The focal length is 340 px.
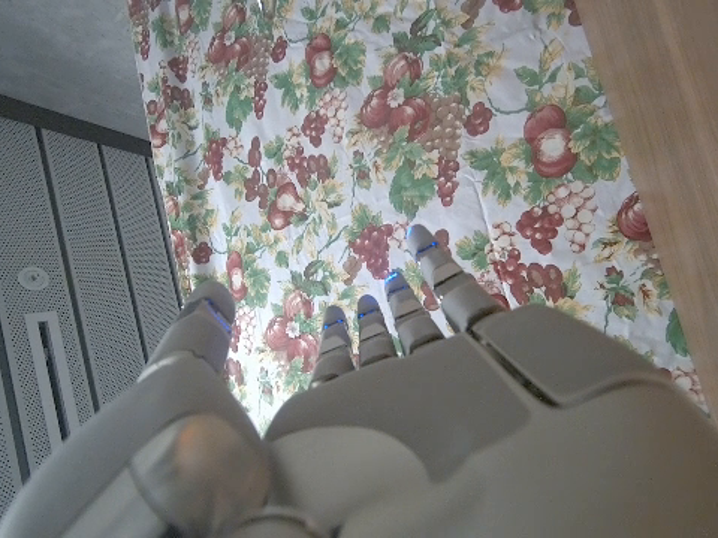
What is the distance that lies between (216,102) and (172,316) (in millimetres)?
988

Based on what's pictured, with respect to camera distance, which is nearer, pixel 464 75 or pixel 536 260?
pixel 536 260

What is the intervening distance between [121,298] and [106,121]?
2.315ft

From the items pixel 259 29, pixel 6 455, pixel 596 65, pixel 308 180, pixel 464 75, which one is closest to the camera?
pixel 596 65

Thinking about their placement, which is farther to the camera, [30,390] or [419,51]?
[30,390]

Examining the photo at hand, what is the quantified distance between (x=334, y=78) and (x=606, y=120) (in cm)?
43.5

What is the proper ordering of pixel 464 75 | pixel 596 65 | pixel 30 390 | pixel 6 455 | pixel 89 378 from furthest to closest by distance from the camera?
pixel 89 378
pixel 30 390
pixel 6 455
pixel 464 75
pixel 596 65

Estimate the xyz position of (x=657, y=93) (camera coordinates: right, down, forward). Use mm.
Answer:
(295, -159, 328)

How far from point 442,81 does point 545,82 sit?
5.84 inches

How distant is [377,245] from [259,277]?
25.6 centimetres

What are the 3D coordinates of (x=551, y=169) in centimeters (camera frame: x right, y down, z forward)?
(27.4, -12.9, 47.3)

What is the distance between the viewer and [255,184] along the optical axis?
0.686 metres

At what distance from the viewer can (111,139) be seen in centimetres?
146.4

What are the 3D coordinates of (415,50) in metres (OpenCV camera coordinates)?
(0.093, -0.330, 0.555)

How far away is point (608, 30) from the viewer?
0.393 m

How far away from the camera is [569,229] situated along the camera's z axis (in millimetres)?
462

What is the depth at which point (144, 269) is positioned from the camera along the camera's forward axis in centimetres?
139.1

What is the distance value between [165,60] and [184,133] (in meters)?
0.184

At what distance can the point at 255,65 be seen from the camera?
0.699m

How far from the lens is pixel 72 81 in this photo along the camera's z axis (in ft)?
3.950

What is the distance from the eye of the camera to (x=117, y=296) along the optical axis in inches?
50.17

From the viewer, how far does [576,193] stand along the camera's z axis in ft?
1.510

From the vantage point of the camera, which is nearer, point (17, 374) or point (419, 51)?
point (419, 51)
